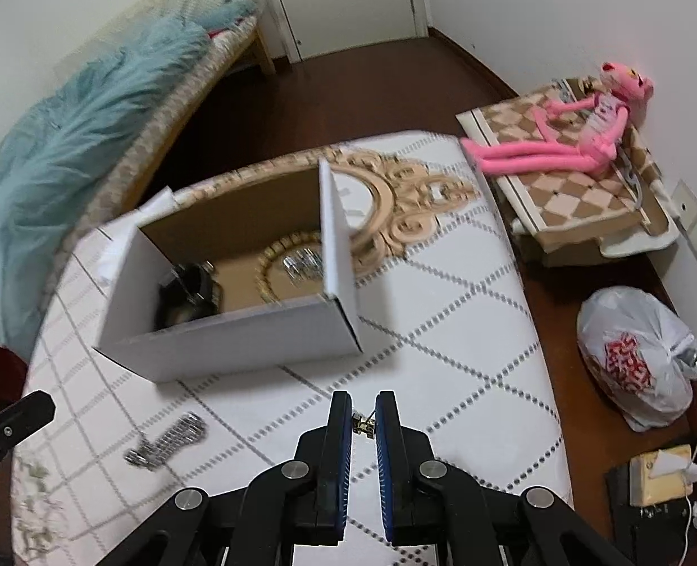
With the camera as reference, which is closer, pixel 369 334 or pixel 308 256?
pixel 369 334

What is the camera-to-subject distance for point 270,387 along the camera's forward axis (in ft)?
0.741

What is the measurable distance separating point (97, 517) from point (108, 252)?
0.316 meters

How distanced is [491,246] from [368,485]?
191 mm

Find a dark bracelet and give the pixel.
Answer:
[186, 290]

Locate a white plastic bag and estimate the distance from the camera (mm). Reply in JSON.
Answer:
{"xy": [641, 359], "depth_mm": 380}

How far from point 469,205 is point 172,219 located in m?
0.252

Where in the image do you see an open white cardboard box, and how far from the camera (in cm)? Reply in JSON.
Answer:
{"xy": [231, 343], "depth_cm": 20.0}

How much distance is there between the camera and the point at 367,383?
8.34 inches

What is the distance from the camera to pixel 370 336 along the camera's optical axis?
23.1 cm

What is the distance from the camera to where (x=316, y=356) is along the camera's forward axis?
0.224 meters

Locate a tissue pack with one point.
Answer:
(660, 479)

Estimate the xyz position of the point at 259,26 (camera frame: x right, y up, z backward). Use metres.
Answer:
(-0.579, 1.656, -1.719)

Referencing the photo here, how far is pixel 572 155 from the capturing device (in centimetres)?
59.2

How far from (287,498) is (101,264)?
1.408 ft

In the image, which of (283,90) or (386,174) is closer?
(386,174)

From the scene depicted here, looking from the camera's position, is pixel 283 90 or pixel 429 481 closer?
pixel 429 481

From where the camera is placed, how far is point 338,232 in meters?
0.216

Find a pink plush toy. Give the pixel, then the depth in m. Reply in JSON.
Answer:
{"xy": [562, 127], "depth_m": 0.658}

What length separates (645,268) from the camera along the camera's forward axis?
0.619 m

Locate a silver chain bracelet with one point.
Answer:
(166, 446)

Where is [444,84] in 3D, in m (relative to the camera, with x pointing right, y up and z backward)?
(0.427, 0.925, -1.365)

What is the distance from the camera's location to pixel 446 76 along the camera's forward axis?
142.1 centimetres
